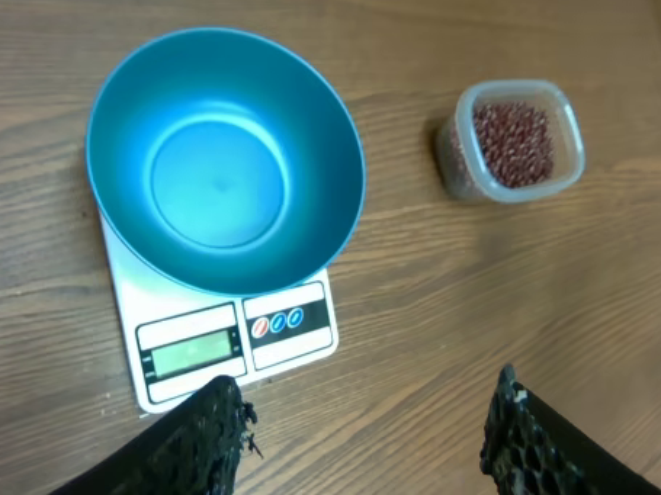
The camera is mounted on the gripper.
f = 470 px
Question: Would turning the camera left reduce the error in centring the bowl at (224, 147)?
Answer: yes

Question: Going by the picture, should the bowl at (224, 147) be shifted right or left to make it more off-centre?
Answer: left

